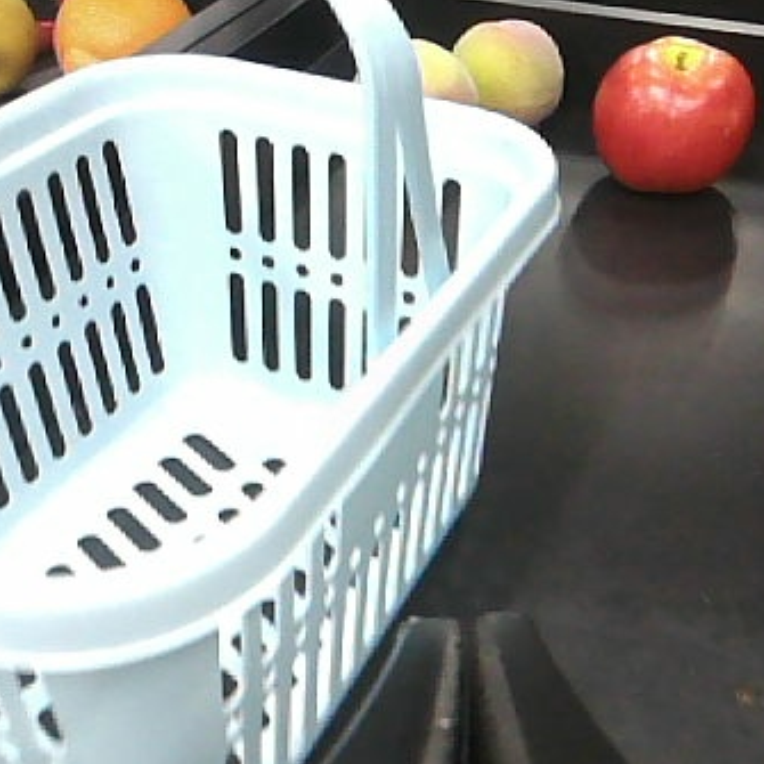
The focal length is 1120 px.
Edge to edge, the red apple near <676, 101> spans 98 millimetres.
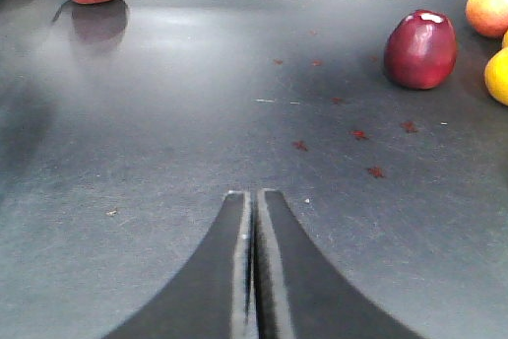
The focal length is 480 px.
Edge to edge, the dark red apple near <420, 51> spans 75 millimetres.
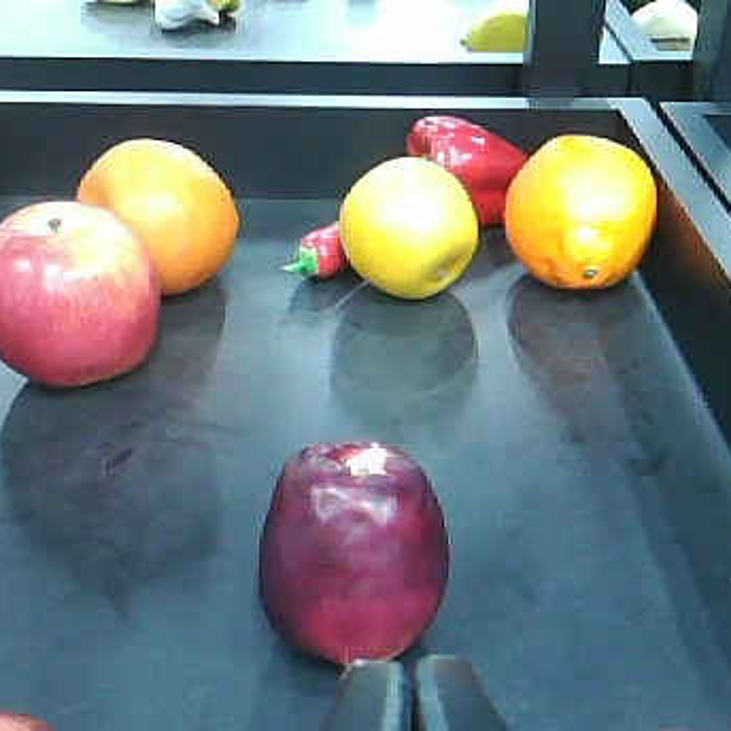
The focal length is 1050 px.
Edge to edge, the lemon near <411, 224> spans 80 millimetres.
